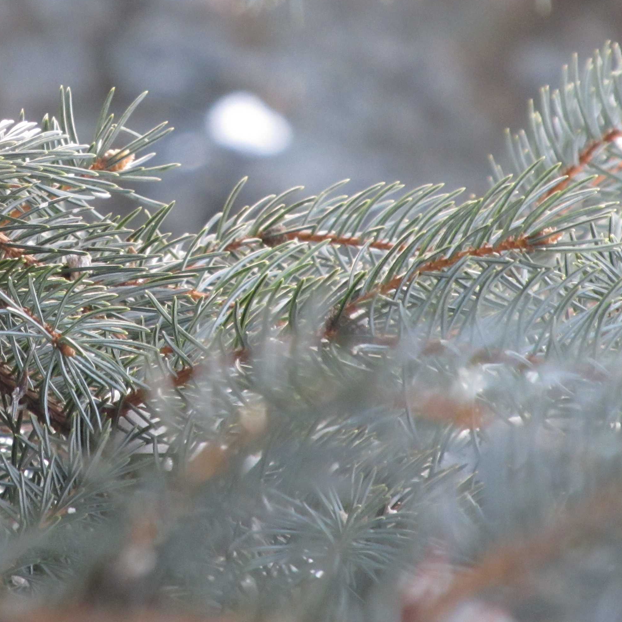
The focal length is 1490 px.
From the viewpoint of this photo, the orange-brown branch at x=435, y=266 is 0.39 m away.
